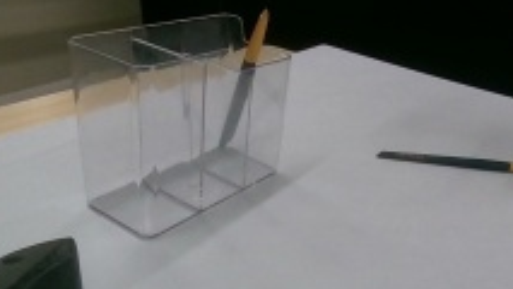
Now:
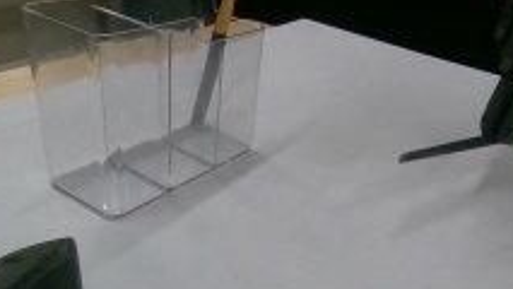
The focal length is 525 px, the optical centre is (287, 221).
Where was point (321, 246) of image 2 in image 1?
[346, 265]
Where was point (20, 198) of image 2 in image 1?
[59, 218]
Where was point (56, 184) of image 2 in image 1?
[94, 205]
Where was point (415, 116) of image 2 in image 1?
[435, 139]
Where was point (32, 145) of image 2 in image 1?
[69, 167]
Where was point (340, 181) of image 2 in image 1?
[363, 202]
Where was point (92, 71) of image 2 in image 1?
[130, 96]
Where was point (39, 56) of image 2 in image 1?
[79, 83]
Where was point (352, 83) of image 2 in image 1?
[373, 106]
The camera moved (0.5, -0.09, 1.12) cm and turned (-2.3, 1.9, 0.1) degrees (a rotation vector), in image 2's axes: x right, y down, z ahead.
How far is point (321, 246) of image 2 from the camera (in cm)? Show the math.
In image 1: (346, 265)
Lens distortion: small
Corrected for the turn = (346, 265) rotated by (2.3, -1.9, -0.1) degrees = (328, 244)
Shift in x = 328 - 321 = 7 px, too small to triangulate
Depth by eye ~ 28.9 cm
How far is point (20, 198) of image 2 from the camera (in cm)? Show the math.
In image 1: (59, 218)
Lens distortion: small
Corrected for the turn = (59, 218) rotated by (2.3, -1.9, -0.1) degrees = (38, 197)
Shift in x = 38 - 20 = 18 px
Pixels from centre = 38 - 287 = -249 px
Depth = (focal length * move right - pixels from centre * move ahead) / shift = (525 * 0.5 - (-249) * 1.12) / 18 = (262.5 - (-278.88)) / 18 = 541.38 / 18 = 30.1 cm
